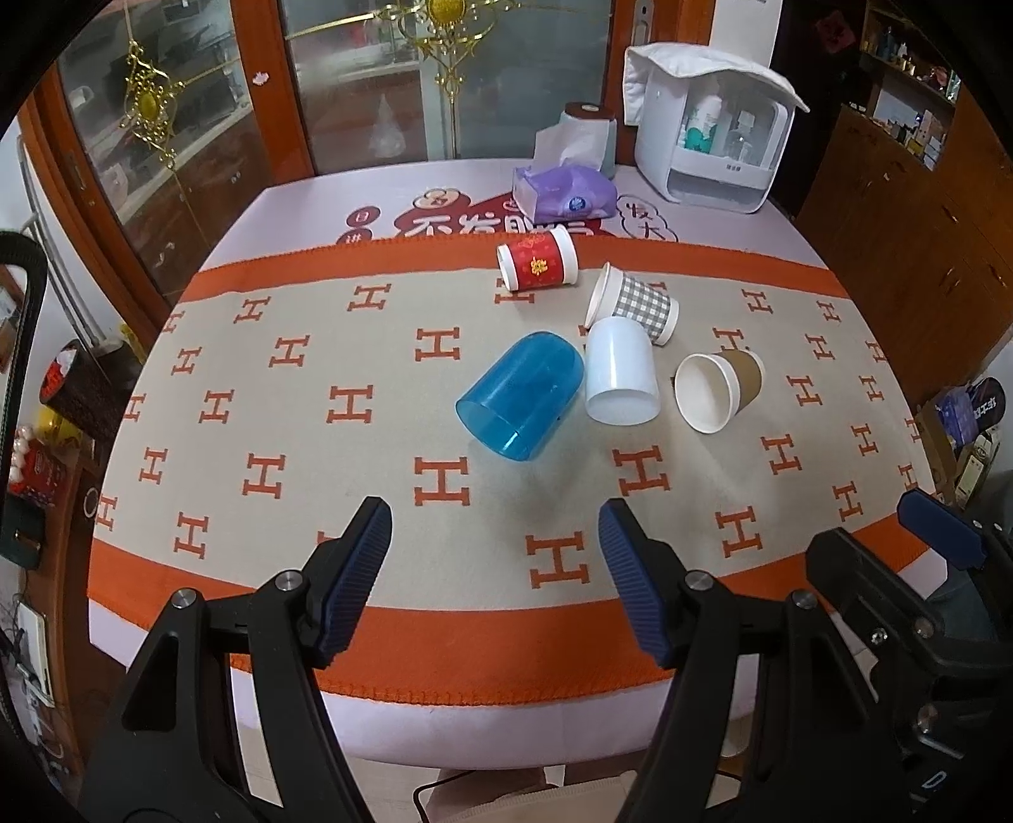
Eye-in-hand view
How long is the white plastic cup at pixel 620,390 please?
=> 10.3 centimeters
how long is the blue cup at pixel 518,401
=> 11.6 centimeters
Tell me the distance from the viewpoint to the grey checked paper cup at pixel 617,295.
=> 36.3 centimeters
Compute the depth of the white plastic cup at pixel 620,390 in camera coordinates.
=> 31.3 centimeters
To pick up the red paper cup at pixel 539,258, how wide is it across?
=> 8.6 centimeters
